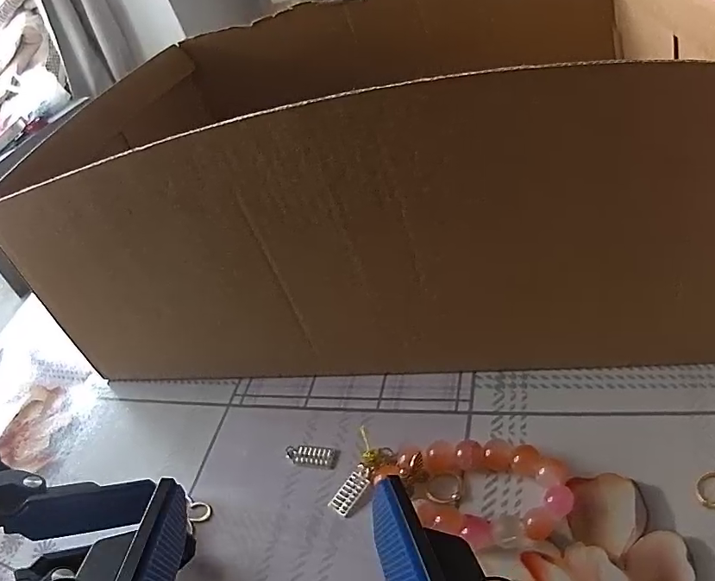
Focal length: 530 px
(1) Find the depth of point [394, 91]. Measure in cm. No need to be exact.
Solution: 12cm
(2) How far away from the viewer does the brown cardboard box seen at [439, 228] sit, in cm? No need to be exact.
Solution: 15cm
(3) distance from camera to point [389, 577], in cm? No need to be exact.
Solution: 10cm
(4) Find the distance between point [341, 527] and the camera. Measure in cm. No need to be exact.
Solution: 16cm
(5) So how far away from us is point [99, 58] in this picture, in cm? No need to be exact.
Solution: 160cm
